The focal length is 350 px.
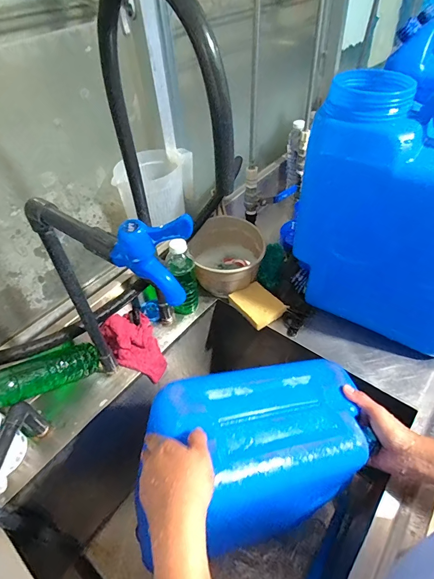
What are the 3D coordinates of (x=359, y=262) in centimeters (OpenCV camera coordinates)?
(23.7, -4.5, 57.6)

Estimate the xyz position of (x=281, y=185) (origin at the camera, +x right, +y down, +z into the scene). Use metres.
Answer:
(0.193, -0.310, 1.028)

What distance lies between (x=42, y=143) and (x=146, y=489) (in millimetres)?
561

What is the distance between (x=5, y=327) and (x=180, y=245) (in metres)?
0.389

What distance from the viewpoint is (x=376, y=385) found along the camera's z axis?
0.611 metres

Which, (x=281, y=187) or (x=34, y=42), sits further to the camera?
(x=281, y=187)

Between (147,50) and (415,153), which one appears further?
(147,50)

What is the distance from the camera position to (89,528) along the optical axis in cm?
89.2

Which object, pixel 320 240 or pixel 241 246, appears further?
pixel 241 246

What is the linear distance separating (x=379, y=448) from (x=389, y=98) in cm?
48.3

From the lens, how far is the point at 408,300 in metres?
0.573

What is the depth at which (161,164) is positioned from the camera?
0.761m

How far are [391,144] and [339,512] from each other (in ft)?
2.444

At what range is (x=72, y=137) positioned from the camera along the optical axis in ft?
2.047

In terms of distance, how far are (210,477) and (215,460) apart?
0.228 ft

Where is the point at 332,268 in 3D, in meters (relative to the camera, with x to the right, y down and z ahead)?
(0.205, -0.038, 0.614)

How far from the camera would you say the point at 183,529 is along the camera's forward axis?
304 millimetres

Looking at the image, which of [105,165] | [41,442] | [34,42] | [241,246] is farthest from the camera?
[241,246]

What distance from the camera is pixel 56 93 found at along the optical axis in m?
0.569

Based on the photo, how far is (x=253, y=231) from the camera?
0.787 metres

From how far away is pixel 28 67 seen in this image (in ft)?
1.713

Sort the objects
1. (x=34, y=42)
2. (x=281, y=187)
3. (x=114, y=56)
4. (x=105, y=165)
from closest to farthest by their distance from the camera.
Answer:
(x=114, y=56), (x=34, y=42), (x=105, y=165), (x=281, y=187)

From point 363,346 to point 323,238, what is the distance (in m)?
0.236
